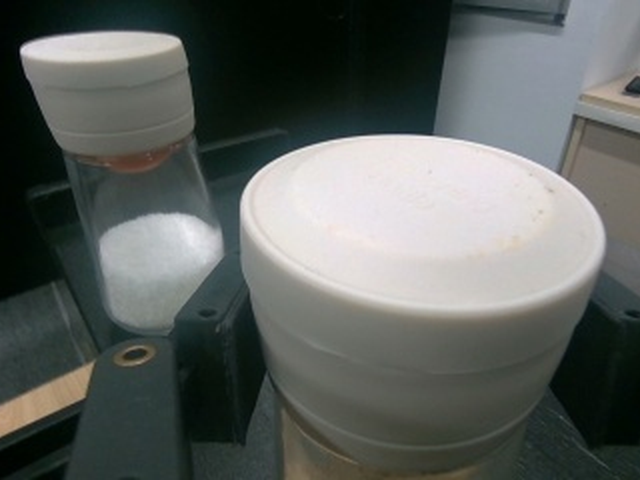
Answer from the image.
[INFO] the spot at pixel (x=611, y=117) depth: 1074mm.
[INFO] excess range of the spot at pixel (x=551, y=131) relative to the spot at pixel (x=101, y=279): 1058mm.
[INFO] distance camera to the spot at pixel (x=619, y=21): 1113mm.
